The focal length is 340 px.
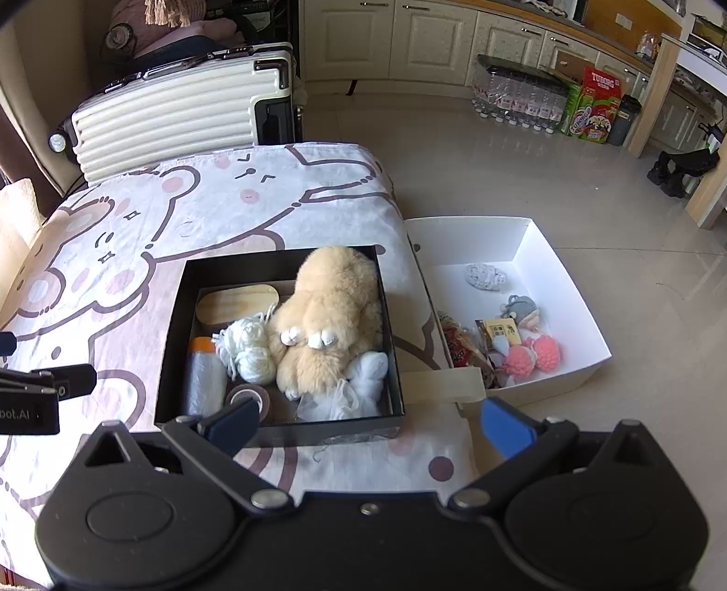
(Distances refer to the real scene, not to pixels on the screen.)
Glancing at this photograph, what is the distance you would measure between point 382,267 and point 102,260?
1.413 feet

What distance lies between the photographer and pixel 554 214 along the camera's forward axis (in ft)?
2.708

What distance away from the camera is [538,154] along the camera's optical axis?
106.8 cm

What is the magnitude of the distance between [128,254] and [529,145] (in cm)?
128.9

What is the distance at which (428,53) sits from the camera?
1183 millimetres

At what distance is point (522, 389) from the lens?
0.396 metres

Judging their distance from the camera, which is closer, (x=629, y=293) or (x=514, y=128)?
(x=629, y=293)

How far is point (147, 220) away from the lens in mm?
478

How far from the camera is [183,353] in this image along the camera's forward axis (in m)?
0.289

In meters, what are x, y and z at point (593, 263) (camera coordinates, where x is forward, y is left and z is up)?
(0.710, -0.565, 0.087)

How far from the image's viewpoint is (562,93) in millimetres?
1069

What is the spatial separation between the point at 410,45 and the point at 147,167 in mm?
1153

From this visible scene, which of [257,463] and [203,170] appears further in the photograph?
[203,170]

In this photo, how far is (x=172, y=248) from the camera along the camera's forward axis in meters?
0.435

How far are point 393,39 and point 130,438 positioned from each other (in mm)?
1527

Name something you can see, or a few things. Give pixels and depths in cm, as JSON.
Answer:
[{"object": "small grey-hatted doll", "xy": [522, 310], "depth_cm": 55.9}, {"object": "white yarn ball", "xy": [247, 348], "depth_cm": 28.8}, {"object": "snack packet", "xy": [458, 340], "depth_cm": 46.6}]

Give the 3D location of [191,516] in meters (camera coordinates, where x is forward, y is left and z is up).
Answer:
(0.045, 0.030, -0.037)
